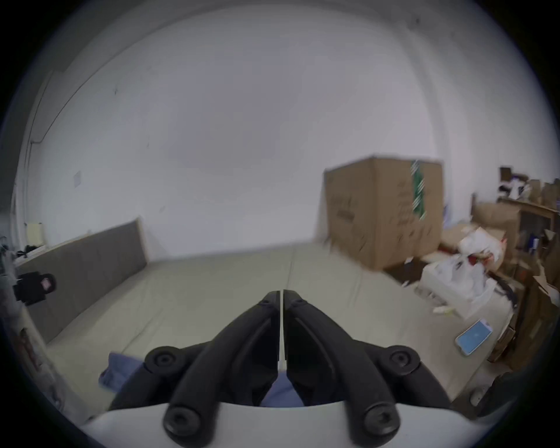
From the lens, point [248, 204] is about 44.8 in away.
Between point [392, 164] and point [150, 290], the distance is 53.2 in.
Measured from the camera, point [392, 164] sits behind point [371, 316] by 5.3 in.
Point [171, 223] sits 43.4 in from the camera.
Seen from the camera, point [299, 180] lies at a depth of 44.9 in.
